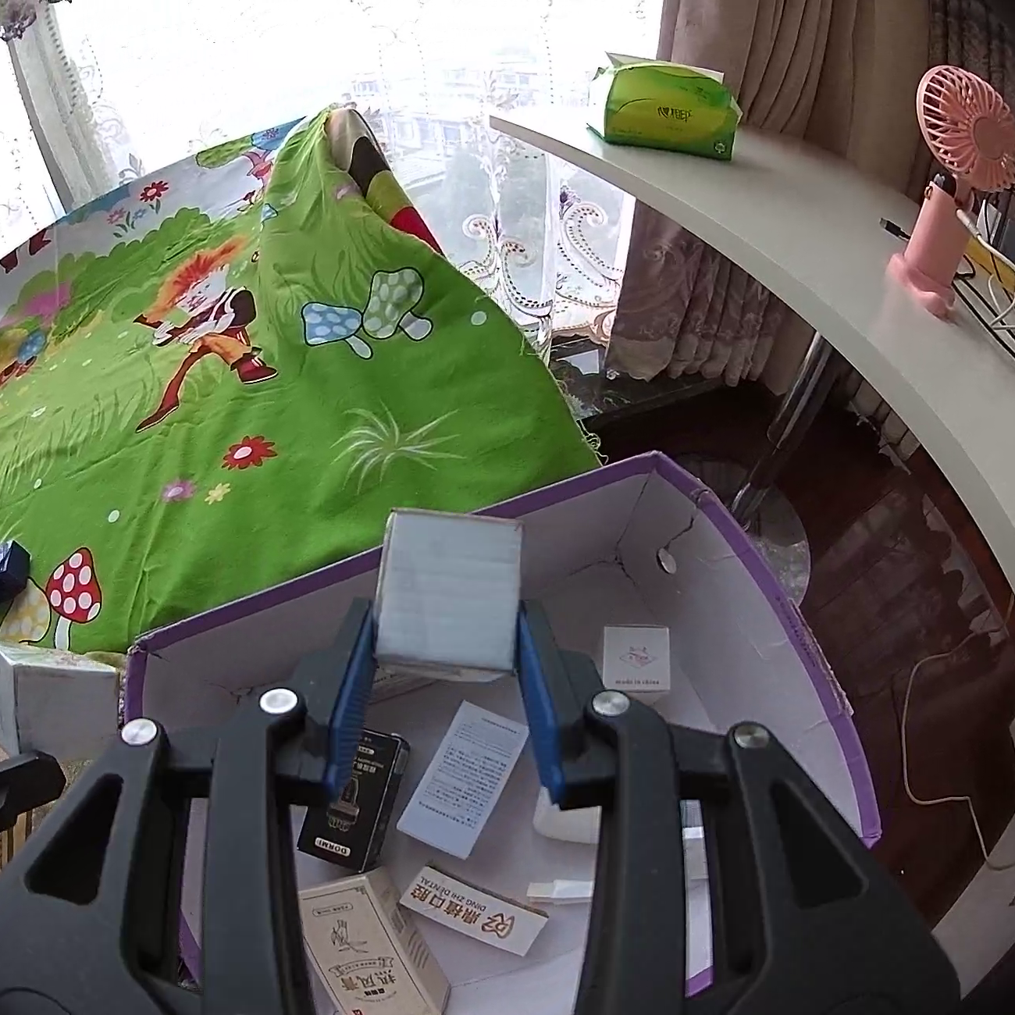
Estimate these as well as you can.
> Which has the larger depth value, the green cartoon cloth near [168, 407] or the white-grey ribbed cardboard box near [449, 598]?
The green cartoon cloth, it's more distant.
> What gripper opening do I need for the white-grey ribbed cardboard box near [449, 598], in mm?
I'd put it at 35 mm.
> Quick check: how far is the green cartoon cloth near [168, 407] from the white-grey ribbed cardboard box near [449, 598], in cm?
Roughly 30.4 cm in a straight line.
